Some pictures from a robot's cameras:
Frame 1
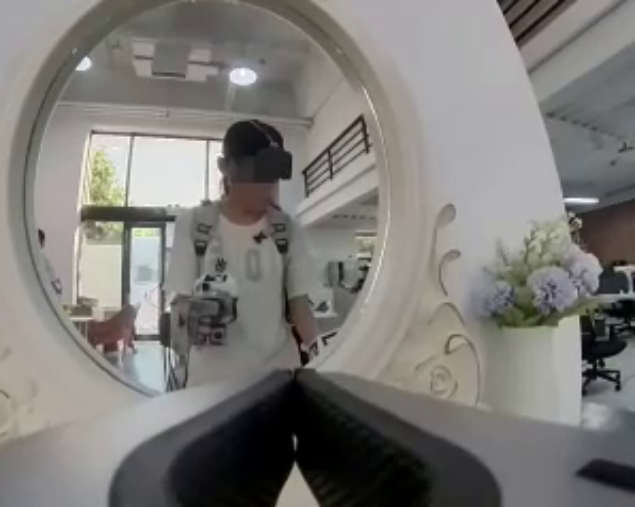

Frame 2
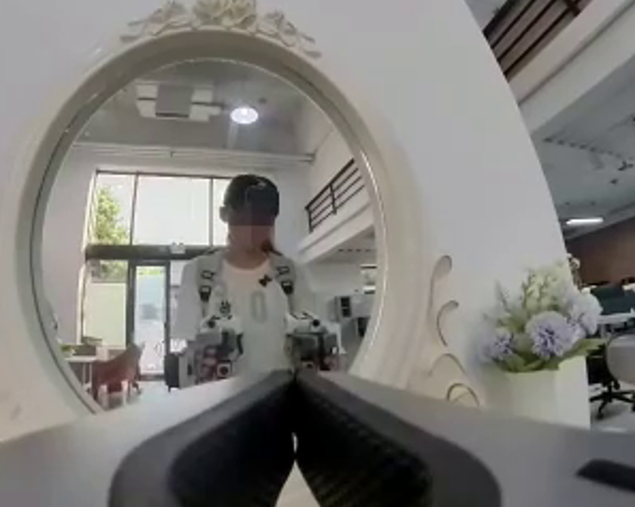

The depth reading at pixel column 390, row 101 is 506 mm.
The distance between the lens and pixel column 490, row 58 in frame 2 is 696 mm.
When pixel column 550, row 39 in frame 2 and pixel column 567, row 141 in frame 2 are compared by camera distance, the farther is pixel column 567, row 141 in frame 2.
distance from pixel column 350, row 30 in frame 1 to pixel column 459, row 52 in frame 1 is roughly 270 mm
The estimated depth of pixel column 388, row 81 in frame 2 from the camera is 517 mm.
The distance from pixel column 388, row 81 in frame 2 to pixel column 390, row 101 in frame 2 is 44 mm.
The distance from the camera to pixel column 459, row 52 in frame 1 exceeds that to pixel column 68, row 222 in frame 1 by 228 mm.
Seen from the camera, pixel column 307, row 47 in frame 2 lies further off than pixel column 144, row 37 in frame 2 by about 81 mm.
